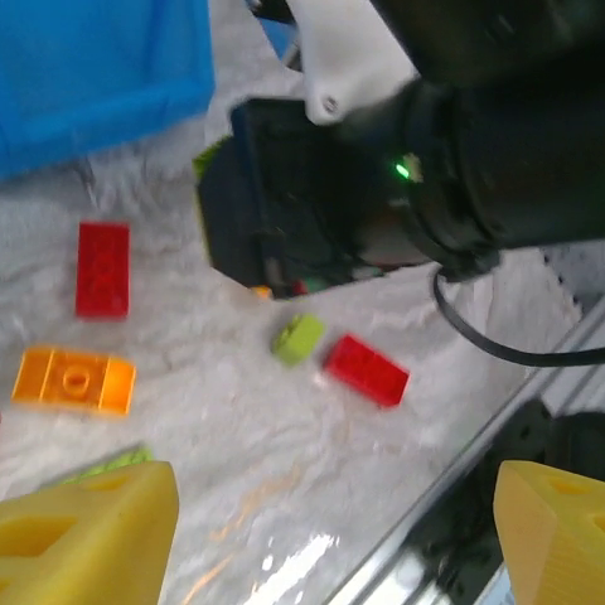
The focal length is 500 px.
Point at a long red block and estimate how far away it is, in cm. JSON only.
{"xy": [102, 271], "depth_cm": 32.5}
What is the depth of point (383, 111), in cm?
14.9
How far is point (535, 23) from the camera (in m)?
0.084
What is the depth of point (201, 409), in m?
0.344
